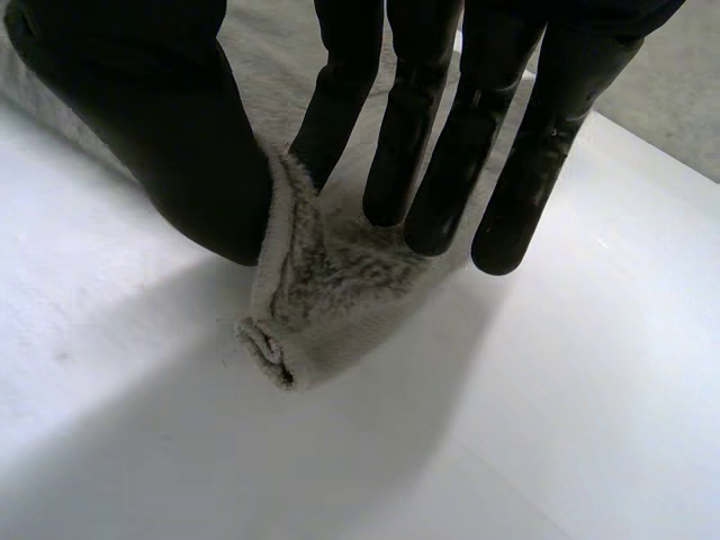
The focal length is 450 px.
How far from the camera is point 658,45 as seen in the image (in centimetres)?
48.3

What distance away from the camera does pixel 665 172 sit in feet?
1.518

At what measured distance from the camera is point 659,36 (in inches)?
18.91

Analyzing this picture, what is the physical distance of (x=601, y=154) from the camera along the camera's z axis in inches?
17.24

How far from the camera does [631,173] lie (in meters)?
0.431

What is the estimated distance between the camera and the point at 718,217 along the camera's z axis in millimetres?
431
